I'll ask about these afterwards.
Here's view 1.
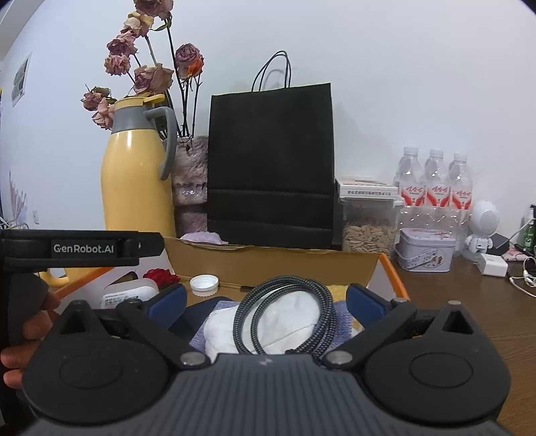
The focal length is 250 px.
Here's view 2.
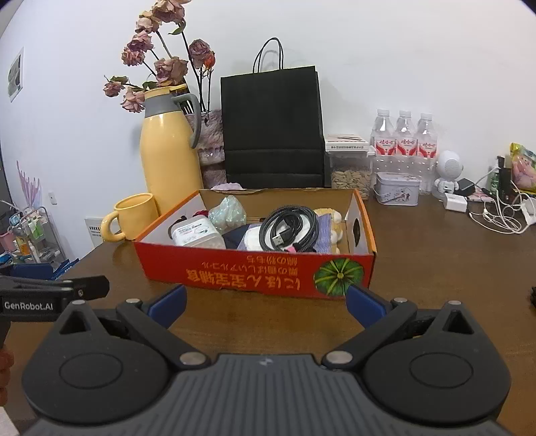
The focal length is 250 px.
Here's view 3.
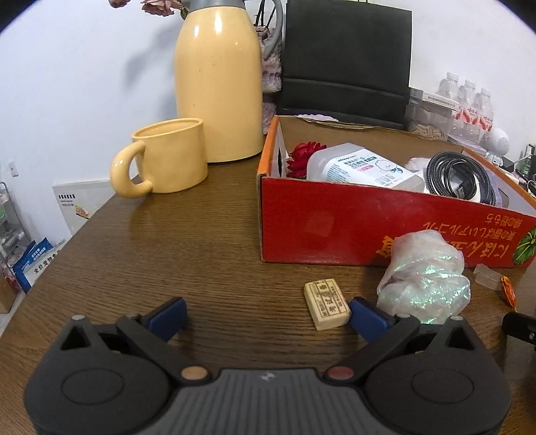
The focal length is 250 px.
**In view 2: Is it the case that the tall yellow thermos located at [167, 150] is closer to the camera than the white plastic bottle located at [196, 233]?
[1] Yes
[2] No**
2

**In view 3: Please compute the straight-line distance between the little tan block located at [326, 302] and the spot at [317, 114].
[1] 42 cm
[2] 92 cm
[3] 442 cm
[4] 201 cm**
1

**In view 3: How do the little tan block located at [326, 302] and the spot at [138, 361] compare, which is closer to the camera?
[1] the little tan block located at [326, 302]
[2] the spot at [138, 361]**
2

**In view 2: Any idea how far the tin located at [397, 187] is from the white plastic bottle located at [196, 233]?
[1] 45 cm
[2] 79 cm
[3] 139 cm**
1

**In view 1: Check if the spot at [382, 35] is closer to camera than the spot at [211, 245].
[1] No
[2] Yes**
1

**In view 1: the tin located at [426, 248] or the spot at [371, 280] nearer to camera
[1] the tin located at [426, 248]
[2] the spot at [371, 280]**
2

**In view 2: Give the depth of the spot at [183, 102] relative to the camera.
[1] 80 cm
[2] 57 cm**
2

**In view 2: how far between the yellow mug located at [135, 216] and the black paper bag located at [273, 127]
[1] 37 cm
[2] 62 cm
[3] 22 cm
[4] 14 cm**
1

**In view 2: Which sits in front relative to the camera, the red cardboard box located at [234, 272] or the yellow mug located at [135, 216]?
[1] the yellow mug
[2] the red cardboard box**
2

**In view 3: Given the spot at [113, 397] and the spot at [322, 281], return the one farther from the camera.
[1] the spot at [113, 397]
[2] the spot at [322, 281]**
2

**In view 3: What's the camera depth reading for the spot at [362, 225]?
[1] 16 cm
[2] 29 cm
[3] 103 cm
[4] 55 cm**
1

